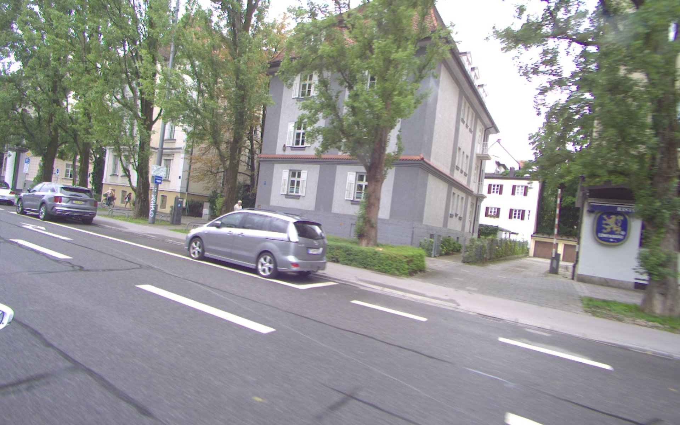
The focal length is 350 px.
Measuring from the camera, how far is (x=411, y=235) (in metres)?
19.8

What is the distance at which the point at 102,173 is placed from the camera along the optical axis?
143 ft

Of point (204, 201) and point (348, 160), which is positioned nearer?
point (348, 160)

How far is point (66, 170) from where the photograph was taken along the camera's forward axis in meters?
50.5

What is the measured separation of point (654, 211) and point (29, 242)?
54.1 feet

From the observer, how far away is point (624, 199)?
14.7 metres

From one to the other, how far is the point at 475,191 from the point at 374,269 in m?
23.4

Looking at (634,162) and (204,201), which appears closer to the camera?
(634,162)

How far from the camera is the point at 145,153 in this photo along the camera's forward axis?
20224 millimetres

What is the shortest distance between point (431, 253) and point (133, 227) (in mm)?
15590

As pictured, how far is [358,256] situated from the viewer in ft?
40.4

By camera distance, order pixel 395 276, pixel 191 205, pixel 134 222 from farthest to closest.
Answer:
pixel 191 205 > pixel 134 222 > pixel 395 276

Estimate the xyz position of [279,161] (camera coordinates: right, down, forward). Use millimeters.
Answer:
(-4493, -4225, 25491)

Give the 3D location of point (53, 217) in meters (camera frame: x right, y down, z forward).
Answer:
(-12.99, -0.18, 15.77)

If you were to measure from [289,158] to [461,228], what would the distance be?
14.9m

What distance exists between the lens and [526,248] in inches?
1672

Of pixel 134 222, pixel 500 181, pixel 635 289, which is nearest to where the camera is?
pixel 635 289

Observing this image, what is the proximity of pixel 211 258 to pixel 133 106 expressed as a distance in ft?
52.8

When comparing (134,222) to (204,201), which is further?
(204,201)

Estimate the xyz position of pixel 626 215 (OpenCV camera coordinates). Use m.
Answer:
(11.93, -0.28, 14.65)

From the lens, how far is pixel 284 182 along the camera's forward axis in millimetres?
25174

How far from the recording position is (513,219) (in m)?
48.3

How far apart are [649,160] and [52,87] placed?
1358 inches
